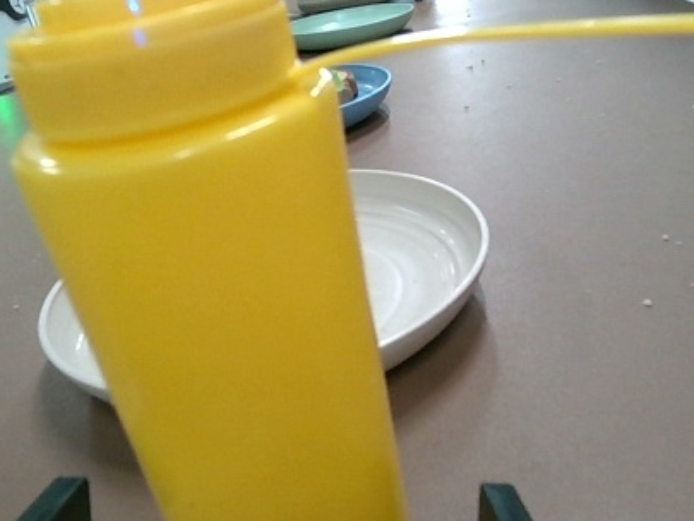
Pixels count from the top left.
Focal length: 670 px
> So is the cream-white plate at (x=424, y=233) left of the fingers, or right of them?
My answer: right.
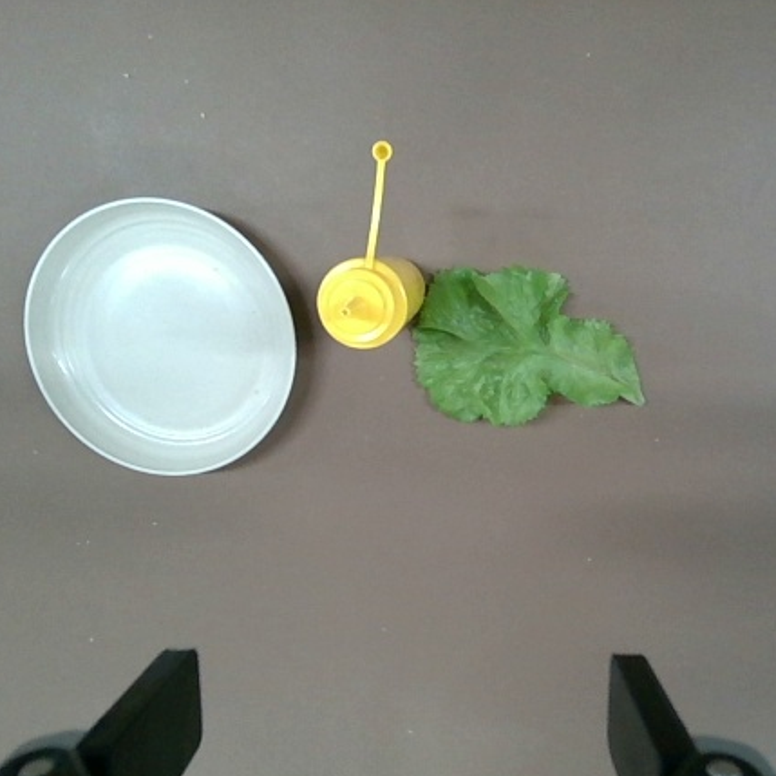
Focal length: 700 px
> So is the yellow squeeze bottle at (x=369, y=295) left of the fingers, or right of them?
My answer: left.
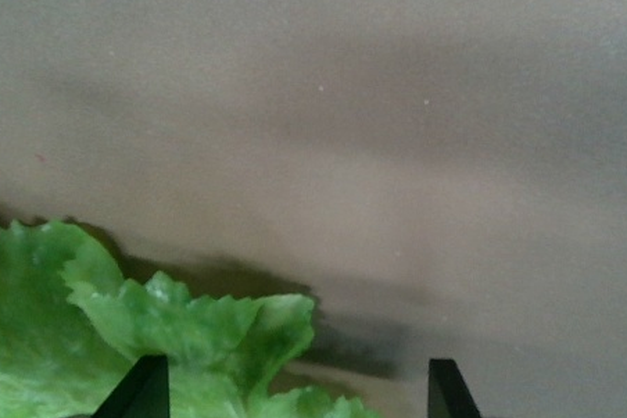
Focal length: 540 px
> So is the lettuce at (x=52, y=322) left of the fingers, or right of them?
My answer: left.
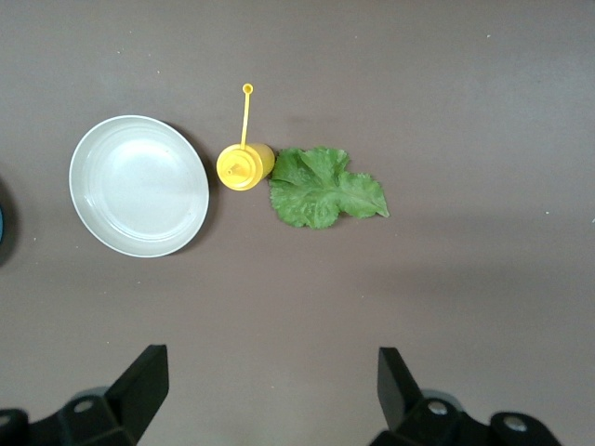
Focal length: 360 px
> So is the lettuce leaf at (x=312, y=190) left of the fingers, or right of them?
My answer: right.
